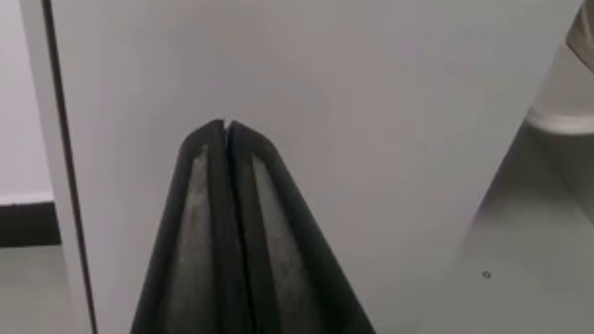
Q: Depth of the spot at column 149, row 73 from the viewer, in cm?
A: 27.3 cm
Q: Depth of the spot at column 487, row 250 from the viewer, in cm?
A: 64.8 cm
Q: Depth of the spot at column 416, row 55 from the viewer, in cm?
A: 31.0 cm
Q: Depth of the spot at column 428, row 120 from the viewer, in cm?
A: 34.3 cm
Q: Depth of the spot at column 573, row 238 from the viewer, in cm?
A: 67.5 cm
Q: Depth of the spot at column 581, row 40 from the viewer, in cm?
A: 50.4 cm
